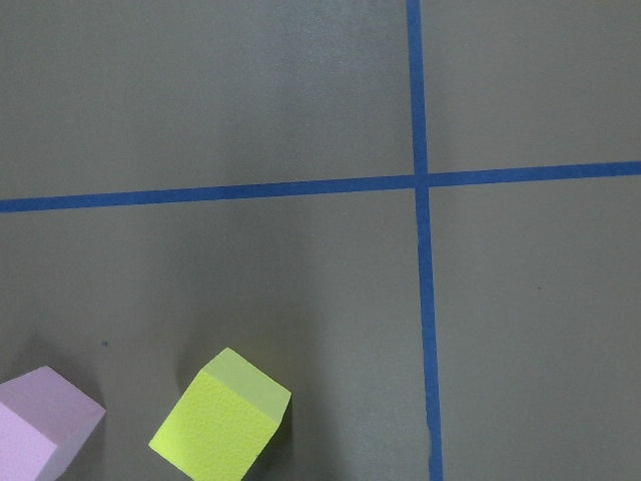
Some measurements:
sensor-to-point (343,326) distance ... 34.5 centimeters
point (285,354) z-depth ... 34.7 centimeters
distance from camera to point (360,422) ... 34.4 centimeters
